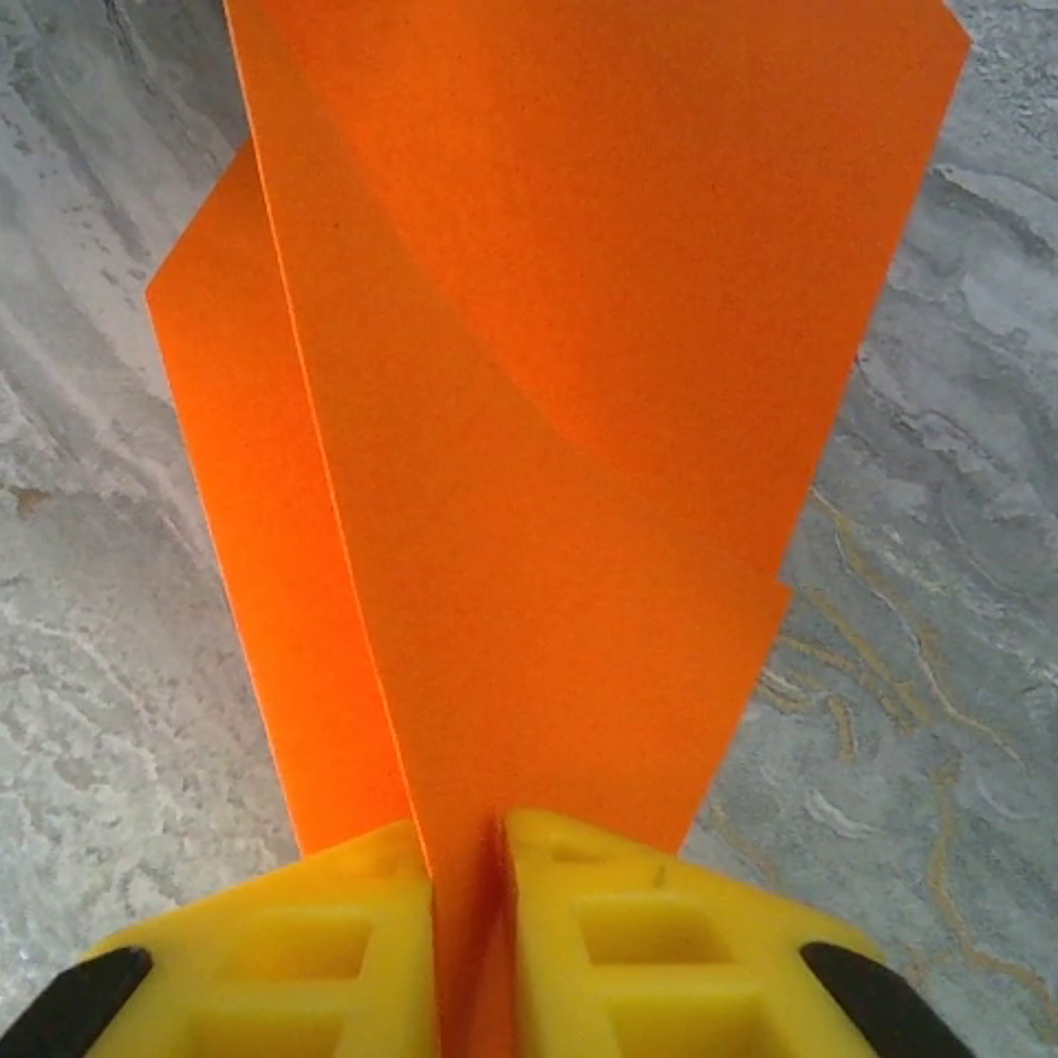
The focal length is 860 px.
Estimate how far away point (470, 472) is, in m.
0.110
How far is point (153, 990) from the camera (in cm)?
5.9
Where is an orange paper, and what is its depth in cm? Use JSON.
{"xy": [514, 309], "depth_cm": 12.6}
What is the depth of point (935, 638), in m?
0.114
